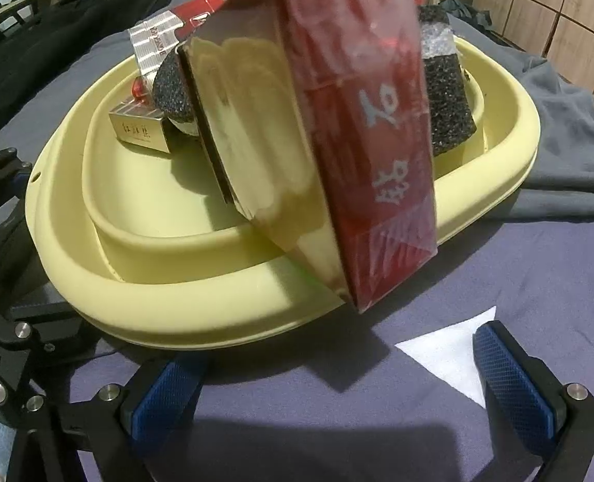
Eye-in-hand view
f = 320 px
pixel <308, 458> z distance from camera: 8.3cm
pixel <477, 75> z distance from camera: 15.7cm
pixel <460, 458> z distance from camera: 7.5cm
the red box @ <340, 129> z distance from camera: 4.4cm
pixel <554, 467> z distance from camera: 3.5cm
